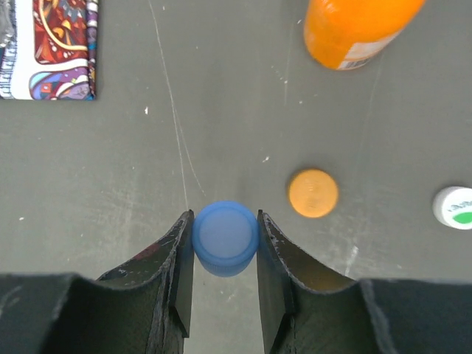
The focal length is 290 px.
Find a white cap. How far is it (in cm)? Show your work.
Location: (456, 208)
Endpoints: (452, 186), (452, 227)
Span in the image = 227 - 186 = 41 px
Physical span ~ 3.1 cm
Distance = focal length * physical span / span in the image = 290 * 3.1 / 41 = 21.9 cm
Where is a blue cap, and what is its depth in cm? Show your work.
Location: (225, 237)
Endpoints: (225, 200), (225, 276)
Span in the image = 276 - 200 = 76 px
Physical span ~ 3.4 cm
Distance = focal length * physical span / span in the image = 290 * 3.4 / 76 = 13.0 cm
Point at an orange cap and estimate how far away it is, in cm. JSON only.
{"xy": [313, 192], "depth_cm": 23.0}
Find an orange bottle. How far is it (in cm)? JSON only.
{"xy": [354, 30], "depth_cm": 16.7}
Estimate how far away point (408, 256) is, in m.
0.23
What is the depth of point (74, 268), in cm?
26.9
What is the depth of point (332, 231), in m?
0.24
